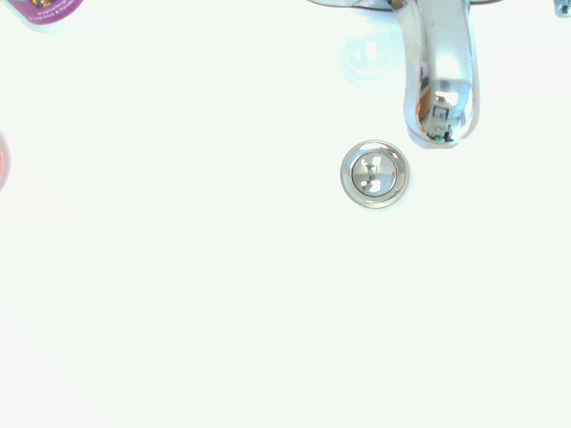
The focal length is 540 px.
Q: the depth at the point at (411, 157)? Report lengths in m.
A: That's 0.446 m.
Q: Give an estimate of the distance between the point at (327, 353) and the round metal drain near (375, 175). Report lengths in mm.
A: Somewhere around 150 mm.
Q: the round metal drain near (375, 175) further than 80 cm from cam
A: no
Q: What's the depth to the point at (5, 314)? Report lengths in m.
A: Somewhere near 0.457 m.
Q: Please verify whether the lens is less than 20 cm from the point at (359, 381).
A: no
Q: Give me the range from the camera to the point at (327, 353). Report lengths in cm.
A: The depth is 44.0 cm.
